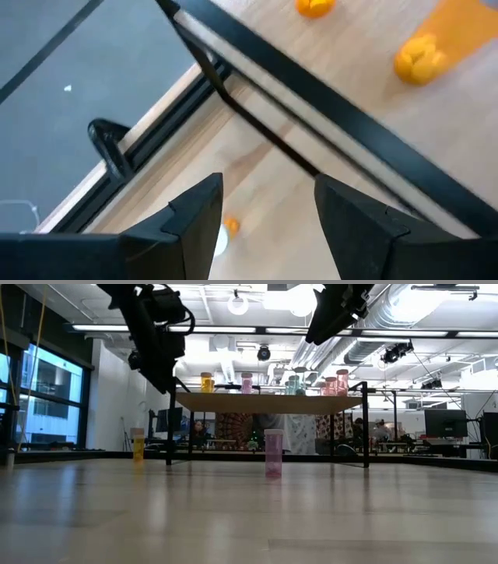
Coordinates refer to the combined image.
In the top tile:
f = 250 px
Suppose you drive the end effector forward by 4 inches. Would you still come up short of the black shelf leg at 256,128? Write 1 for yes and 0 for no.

1

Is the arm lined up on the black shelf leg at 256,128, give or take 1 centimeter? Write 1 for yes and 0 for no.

0

